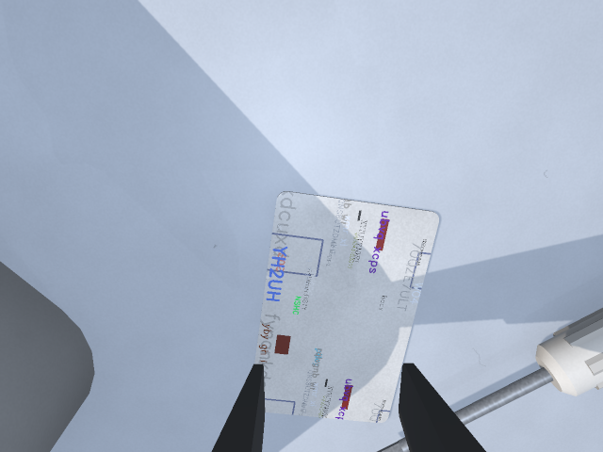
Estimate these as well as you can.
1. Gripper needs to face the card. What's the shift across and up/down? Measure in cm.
0.6 cm to the right / 0.6 cm up
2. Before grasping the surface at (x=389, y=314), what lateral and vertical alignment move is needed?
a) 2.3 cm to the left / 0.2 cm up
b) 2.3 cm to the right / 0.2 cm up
b) 2.3 cm to the right / 0.2 cm up
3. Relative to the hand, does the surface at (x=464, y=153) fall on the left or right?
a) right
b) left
a) right
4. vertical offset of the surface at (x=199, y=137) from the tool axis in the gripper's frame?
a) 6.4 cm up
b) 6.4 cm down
a) 6.4 cm up
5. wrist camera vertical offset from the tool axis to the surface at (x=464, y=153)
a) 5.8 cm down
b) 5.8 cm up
b) 5.8 cm up
